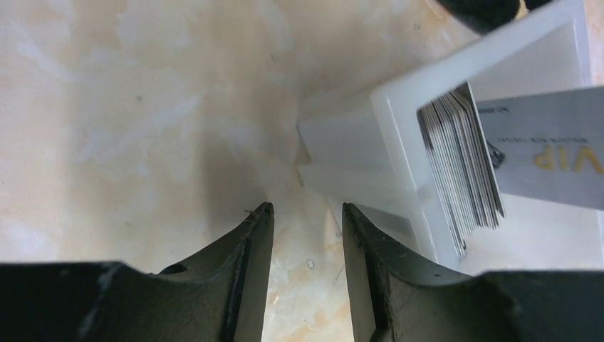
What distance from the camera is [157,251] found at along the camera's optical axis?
0.132 meters

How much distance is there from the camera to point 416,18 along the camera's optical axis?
192 mm

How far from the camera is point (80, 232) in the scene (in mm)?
118

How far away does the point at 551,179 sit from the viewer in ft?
0.463

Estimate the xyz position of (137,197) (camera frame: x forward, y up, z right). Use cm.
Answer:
(12.7, -1.1, -7.0)

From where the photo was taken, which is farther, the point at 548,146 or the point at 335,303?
the point at 335,303

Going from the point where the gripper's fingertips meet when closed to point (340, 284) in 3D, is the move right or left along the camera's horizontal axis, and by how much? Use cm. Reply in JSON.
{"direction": "right", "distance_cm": 2.0}

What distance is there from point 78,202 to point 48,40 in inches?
2.36

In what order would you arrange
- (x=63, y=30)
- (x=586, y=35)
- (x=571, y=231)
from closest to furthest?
(x=63, y=30), (x=586, y=35), (x=571, y=231)

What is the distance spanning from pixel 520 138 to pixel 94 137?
0.186 metres

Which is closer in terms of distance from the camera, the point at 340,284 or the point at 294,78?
the point at 294,78

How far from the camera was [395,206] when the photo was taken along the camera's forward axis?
0.102 m

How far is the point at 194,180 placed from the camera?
0.137 meters

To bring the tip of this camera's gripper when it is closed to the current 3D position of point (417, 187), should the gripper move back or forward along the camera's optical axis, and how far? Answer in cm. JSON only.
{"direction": "back", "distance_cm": 5.8}

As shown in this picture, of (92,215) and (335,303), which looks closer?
(92,215)

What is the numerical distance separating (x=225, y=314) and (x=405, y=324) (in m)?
0.035

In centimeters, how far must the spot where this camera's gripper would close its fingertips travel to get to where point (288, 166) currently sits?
2.5

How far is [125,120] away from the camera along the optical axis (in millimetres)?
123

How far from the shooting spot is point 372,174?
0.353 feet

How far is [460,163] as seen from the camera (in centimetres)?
12.0

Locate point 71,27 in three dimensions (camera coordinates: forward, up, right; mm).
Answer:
(113, 53, -87)

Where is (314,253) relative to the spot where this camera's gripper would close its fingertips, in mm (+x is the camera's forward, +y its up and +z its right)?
(20, -26, 4)

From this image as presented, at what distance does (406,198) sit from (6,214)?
138 mm

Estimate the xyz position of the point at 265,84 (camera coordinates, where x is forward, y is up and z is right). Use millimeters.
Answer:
(149, 42, -20)

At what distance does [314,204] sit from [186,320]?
0.118 m

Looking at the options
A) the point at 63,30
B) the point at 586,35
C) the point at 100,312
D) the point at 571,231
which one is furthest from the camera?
the point at 571,231

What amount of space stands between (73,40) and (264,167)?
0.090m
